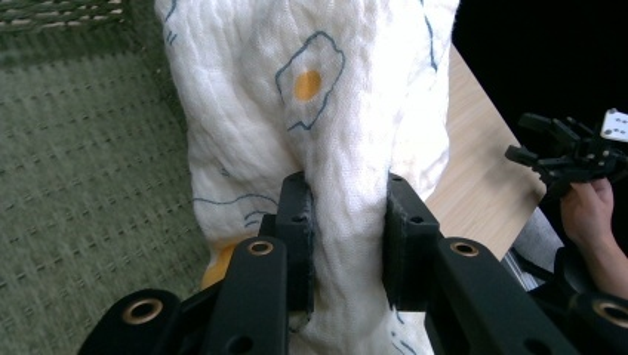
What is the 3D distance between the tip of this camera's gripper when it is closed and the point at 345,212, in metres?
0.028

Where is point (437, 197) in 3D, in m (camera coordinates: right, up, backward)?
(0.173, -0.028, -0.451)

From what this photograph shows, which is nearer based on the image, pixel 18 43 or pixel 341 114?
pixel 341 114

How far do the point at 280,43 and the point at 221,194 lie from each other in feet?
0.200

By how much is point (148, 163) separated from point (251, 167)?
205 mm

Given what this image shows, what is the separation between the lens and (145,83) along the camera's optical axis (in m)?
0.300

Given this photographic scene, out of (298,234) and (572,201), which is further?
(572,201)

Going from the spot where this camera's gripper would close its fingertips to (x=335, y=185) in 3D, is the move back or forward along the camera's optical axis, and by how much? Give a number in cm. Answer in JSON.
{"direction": "back", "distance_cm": 2.7}

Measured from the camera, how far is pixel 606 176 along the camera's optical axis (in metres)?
0.455

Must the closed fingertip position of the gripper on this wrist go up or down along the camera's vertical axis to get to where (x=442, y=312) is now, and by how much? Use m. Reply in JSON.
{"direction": "down", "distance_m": 0.023}

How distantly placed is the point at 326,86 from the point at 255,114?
0.031 metres

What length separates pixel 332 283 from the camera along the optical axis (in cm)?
8.8

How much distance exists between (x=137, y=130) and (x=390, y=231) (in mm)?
270

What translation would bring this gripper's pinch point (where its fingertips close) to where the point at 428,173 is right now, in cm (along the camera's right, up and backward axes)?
(3.5, 0.9, -1.0)

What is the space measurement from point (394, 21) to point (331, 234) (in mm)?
59

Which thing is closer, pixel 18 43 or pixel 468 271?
pixel 468 271

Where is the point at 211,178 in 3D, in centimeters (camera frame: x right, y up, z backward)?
(-4.0, 0.0, -12.3)

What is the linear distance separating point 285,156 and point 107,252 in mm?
206

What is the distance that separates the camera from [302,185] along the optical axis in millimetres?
96

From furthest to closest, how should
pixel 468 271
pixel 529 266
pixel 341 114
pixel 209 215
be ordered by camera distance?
pixel 529 266 → pixel 209 215 → pixel 341 114 → pixel 468 271

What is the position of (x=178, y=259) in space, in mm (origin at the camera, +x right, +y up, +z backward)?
(-112, -68, -264)

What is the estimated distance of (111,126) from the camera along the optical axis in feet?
0.899

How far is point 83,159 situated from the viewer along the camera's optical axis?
0.840ft

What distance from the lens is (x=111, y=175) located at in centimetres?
26.2

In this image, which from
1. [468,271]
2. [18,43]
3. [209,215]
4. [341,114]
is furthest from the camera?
[18,43]

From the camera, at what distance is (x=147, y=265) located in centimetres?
25.2

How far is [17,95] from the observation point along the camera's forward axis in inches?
9.82
